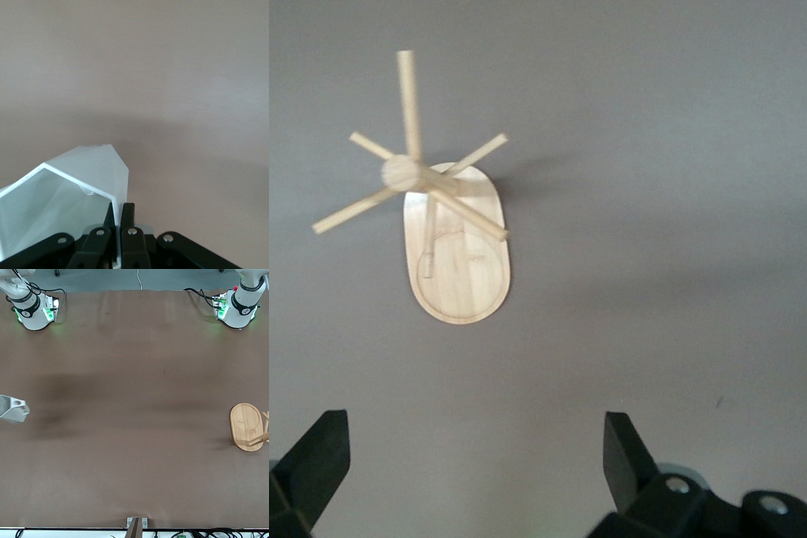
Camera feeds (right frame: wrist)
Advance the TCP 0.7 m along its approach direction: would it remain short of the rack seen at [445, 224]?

no

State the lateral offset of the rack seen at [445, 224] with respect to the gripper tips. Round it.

left: 0.07 m

